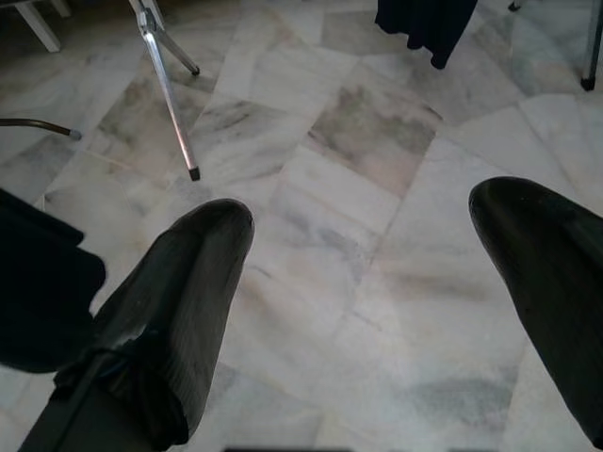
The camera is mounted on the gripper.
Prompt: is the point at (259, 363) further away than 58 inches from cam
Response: no

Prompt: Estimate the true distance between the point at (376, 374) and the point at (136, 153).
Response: About 83.0 centimeters, straight-line.

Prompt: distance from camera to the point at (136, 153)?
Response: Roughly 103.8 centimeters from the viewpoint.

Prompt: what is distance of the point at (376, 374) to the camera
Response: Approximately 70.5 centimeters.

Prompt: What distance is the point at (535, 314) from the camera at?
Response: 8.0 centimeters from the camera.

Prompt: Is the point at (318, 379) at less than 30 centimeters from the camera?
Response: no

